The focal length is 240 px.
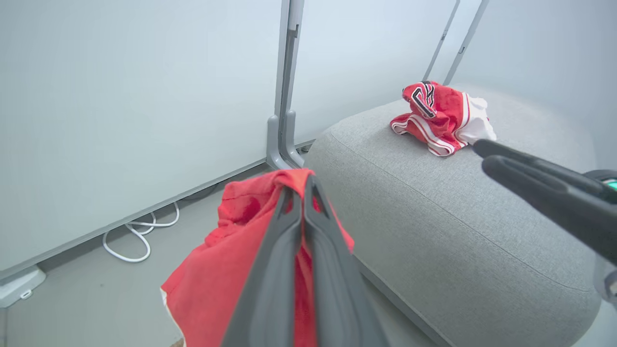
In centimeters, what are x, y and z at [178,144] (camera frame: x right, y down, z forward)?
(-32.4, -5.2, 58.6)

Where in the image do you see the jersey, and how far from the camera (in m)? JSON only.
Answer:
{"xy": [436, 115], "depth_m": 0.417}

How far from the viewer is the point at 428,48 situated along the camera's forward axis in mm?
1284

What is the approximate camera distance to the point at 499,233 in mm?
344

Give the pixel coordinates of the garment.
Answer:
(231, 270)

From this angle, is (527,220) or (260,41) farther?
(260,41)

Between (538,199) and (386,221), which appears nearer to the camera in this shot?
(538,199)

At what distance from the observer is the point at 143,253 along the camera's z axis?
0.595 metres

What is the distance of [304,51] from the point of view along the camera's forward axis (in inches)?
28.01

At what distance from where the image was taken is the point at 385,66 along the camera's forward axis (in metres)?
1.086

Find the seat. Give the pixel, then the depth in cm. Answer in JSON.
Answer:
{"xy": [434, 202], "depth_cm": 39.3}

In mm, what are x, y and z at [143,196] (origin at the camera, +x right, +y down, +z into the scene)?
(-418, 79, 589)

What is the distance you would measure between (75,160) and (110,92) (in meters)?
0.154

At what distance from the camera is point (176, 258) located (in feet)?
1.966

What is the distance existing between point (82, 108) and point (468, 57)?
1.694 metres

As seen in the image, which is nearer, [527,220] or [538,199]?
[538,199]

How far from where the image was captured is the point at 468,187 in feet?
1.304

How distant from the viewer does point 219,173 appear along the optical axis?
73.1cm

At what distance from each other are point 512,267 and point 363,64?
0.845 metres

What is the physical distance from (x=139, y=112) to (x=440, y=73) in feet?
5.282
